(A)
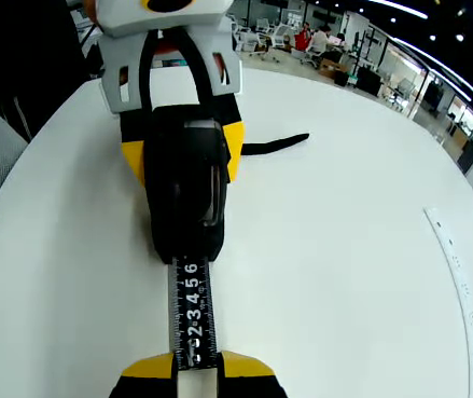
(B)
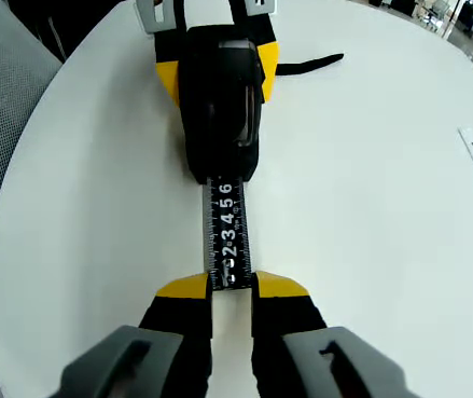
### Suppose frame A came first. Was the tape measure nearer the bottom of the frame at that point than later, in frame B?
yes

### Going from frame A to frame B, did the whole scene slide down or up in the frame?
up

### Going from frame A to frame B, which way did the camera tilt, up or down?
down

